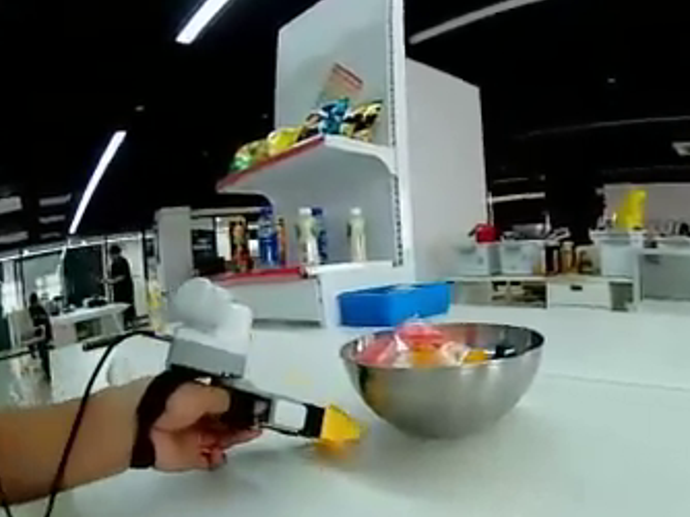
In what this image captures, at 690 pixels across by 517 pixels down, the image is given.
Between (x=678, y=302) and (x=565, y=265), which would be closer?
(x=678, y=302)

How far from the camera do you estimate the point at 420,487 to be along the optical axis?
29.6cm

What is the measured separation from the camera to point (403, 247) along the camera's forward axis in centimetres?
140.2

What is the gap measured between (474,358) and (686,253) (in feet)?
6.95

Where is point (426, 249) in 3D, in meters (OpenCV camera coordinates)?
(0.610, -0.074, 3.253)

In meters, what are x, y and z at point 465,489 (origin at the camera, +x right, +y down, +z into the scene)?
(0.085, 0.171, 0.282)

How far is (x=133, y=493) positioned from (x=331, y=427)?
20.3cm

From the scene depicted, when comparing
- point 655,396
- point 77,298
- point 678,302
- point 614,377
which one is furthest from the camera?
point 77,298

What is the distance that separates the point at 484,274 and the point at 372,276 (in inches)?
71.76

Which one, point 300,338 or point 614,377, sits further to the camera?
point 300,338

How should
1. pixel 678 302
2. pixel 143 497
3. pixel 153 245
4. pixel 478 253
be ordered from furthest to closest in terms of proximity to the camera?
pixel 153 245
pixel 478 253
pixel 678 302
pixel 143 497

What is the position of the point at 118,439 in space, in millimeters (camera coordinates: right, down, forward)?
(-175, 119, 272)

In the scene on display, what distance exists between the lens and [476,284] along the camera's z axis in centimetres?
308.5

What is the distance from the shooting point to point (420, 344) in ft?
1.27

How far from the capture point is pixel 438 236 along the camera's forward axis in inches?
132.03

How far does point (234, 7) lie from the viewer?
2.75 meters

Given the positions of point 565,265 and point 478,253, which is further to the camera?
point 478,253

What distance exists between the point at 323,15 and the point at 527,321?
59.81 inches

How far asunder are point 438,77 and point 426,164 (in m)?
0.86

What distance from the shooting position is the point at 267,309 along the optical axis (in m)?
1.39

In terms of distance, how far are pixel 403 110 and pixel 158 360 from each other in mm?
1077

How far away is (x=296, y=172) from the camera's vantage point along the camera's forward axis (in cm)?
146.9

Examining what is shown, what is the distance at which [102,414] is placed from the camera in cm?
27.3
